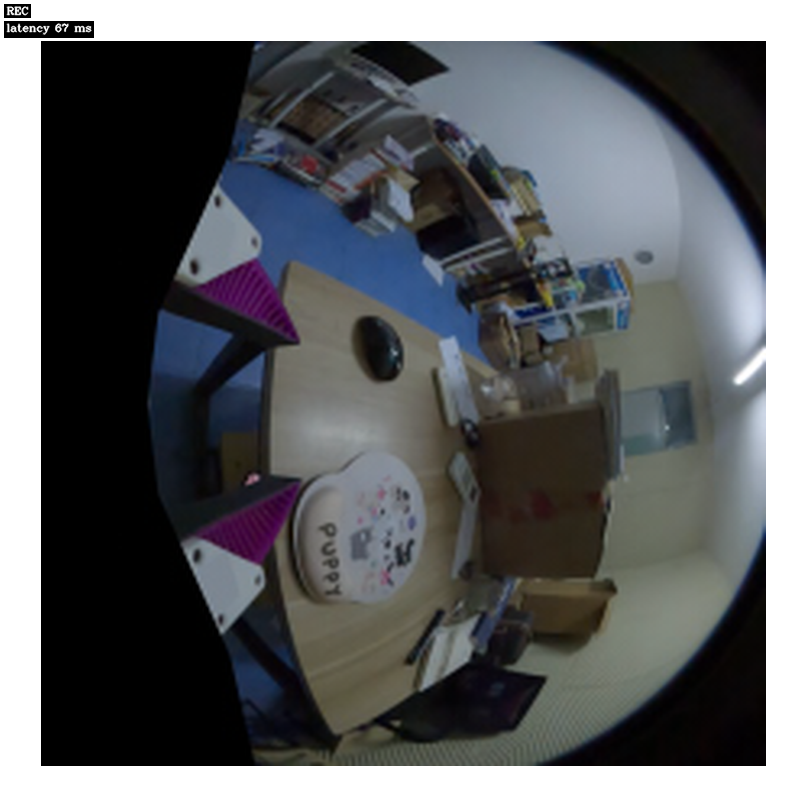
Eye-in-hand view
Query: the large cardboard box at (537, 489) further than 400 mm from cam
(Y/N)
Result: Y.
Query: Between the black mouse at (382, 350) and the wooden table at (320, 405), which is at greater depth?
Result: black mouse
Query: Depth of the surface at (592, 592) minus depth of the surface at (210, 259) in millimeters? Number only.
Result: 1374
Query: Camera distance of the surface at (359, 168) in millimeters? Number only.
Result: 1170
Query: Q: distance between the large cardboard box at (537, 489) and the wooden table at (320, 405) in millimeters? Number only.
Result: 499
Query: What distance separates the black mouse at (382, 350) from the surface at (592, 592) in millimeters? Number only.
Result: 2417
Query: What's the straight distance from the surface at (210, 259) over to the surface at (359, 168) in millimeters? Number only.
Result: 1715
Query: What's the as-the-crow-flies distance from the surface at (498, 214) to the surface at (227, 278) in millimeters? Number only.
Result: 2318
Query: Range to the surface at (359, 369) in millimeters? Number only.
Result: 399
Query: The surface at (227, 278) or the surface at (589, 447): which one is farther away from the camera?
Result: surface at (589, 447)
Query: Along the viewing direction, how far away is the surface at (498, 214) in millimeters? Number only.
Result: 1729
